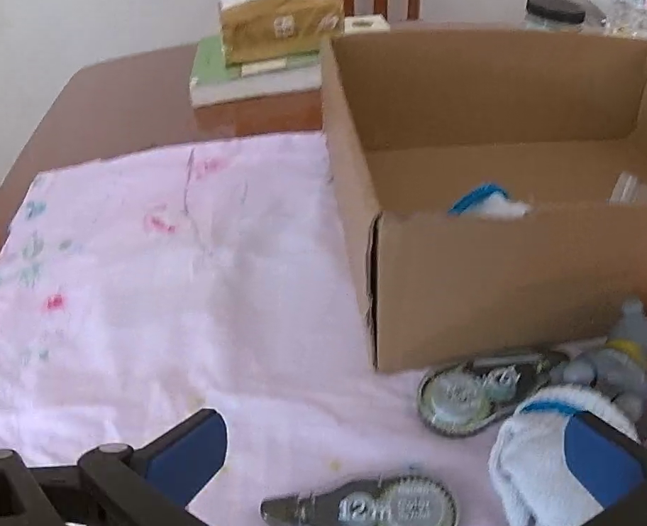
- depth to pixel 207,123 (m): 0.486
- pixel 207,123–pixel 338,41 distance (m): 0.182
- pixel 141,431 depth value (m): 0.252
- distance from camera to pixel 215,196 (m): 0.388
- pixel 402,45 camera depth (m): 0.357
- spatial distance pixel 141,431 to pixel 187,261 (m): 0.124
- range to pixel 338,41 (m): 0.352
